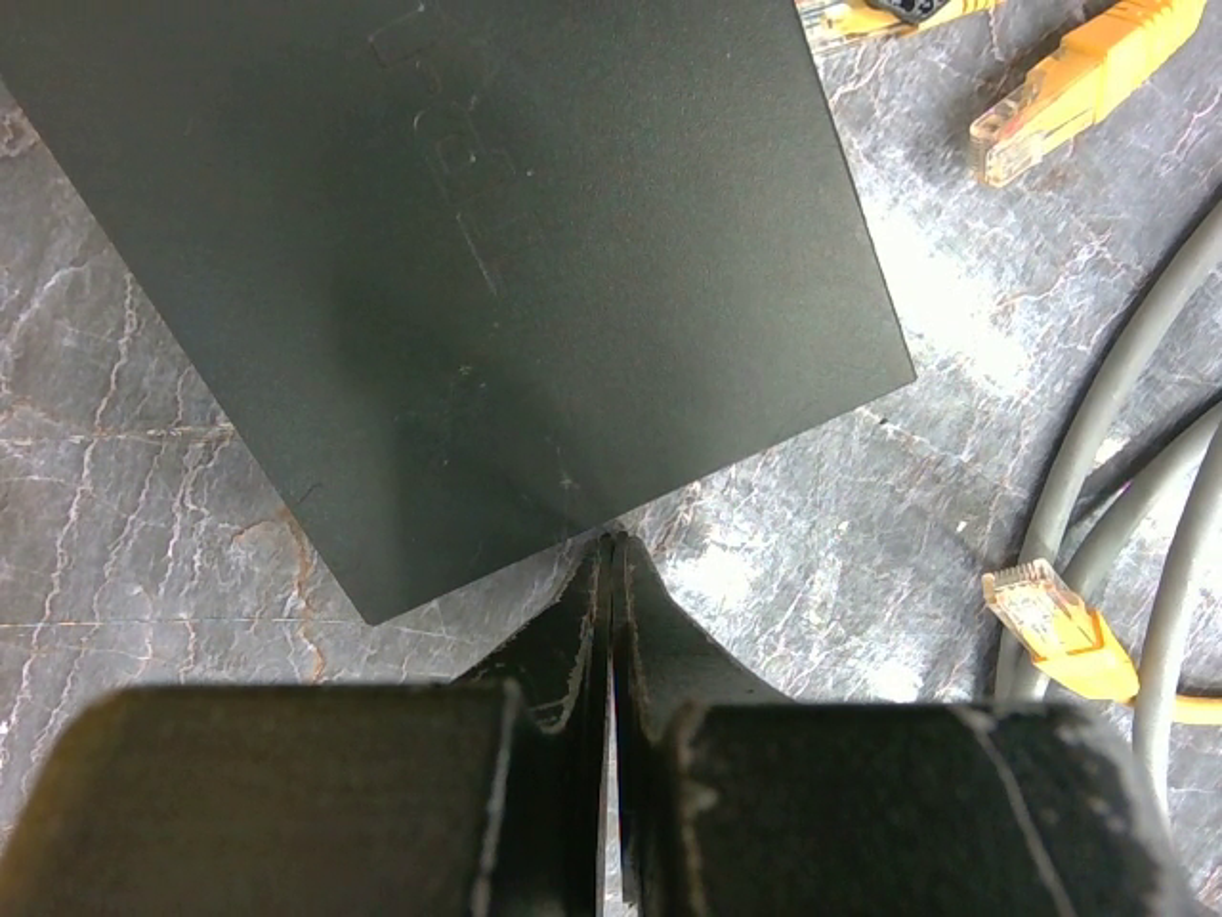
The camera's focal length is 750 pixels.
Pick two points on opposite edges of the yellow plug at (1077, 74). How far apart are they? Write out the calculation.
Actual size ≈ 1.4 cm
Edge pixels: (1057, 51), (1110, 112)
Apparent size = √((1110 - 1057)² + (112 - 51)²) = 81 px
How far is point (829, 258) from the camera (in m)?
0.11
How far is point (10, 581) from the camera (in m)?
0.14
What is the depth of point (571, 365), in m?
0.11
